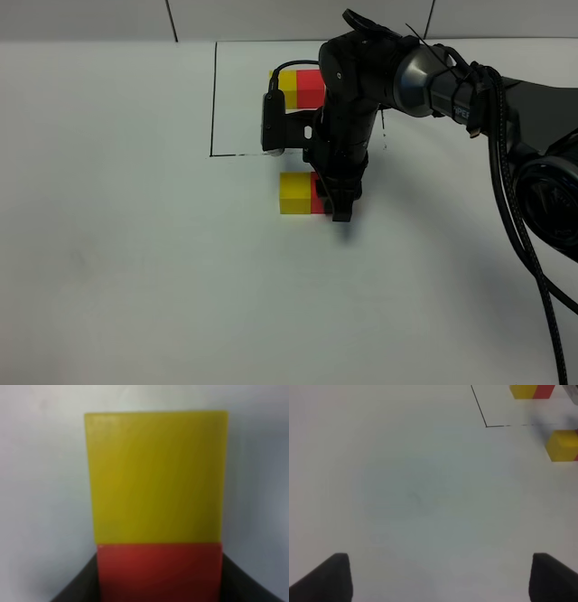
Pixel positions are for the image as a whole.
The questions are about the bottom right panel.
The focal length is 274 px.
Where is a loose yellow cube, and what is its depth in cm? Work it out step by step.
Location: (562, 445)
Endpoints: (561, 430), (561, 461)
Apparent size = 461 - 430 = 31 px
Real size ~ 5.4 cm
Depth = focal length * real size / apparent size = 274 * 5.4 / 31 = 47.7 cm
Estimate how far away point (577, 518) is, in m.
0.423
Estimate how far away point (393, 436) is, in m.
0.514
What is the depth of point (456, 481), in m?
0.457
